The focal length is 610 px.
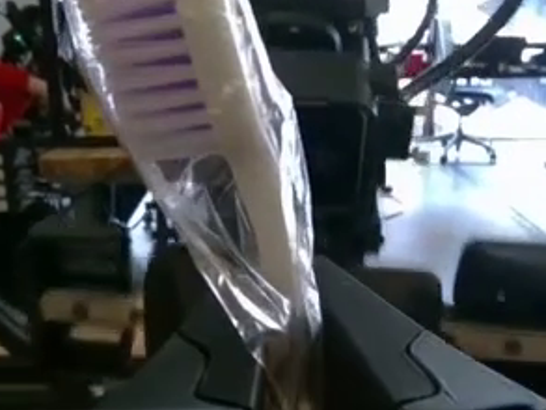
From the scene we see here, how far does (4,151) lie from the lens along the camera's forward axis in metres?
1.57

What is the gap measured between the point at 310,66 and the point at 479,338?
99mm

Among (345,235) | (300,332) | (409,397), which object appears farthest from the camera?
(345,235)

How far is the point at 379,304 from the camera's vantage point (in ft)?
0.27

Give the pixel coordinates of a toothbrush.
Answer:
(181,60)

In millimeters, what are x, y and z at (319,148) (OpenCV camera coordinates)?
(14, -17, 185)

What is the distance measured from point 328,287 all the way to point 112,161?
1453mm

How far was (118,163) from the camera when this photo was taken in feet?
4.85

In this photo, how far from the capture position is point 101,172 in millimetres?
1489

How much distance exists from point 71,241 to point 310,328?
0.483ft

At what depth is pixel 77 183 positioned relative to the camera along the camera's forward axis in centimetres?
151.2

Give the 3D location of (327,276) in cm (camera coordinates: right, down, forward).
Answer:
(0.8, 1.1, 9.4)

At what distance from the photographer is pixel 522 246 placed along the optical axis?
19.9cm

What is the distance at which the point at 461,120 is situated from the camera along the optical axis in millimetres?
4423

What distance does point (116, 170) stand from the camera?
4.861 ft

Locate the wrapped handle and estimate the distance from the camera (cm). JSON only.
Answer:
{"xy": [289, 343], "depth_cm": 8.6}

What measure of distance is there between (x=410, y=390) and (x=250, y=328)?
23mm

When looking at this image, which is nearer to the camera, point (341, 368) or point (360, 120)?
point (341, 368)

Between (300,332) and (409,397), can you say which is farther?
(300,332)
